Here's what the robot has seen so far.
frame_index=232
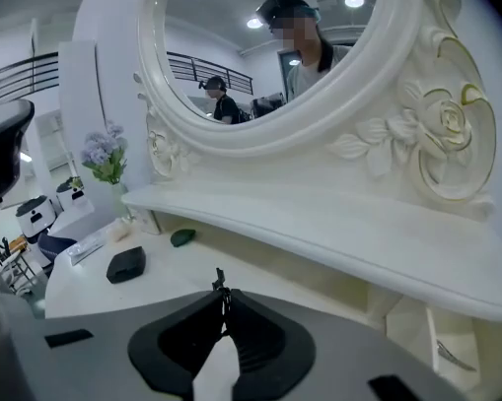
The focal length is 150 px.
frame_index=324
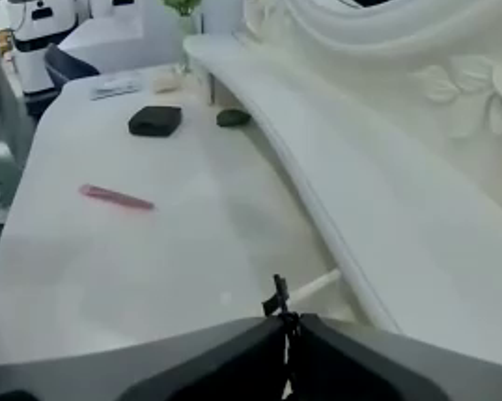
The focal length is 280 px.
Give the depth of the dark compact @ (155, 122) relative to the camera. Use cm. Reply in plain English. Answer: The z-distance from the camera to the dark compact @ (155, 122) is 39.9 cm.
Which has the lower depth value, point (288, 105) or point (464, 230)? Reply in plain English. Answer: Between point (288, 105) and point (464, 230), the one that comes first in depth is point (464, 230).
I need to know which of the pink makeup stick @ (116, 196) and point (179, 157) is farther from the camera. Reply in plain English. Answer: From the camera's viewpoint, the farther of the pink makeup stick @ (116, 196) and point (179, 157) is point (179, 157).
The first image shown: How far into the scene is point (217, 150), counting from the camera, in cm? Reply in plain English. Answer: The depth of point (217, 150) is 25.0 cm.
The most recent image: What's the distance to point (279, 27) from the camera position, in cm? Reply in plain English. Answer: Judging by eye, point (279, 27) is 40.9 cm from the camera.
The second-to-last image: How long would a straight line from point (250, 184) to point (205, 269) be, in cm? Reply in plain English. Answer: In the real scene, point (250, 184) and point (205, 269) are separated by 15.4 cm, point to point.
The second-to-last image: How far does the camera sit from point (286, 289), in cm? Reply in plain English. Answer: The range from the camera to point (286, 289) is 15.4 cm.
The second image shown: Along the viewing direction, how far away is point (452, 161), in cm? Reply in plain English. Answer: Point (452, 161) lies at roughly 19.2 cm from the camera.
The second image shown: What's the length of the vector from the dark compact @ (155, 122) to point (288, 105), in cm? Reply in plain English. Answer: Straight-line distance, the dark compact @ (155, 122) to point (288, 105): 21.5 cm.
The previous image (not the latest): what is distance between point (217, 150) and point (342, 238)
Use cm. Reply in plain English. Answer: The distance from point (217, 150) to point (342, 238) is 22.4 cm.
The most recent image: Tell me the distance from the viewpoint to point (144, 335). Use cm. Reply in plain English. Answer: Looking through the camera, point (144, 335) is about 19.3 cm away.
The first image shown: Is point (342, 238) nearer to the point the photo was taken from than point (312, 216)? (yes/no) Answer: Yes.
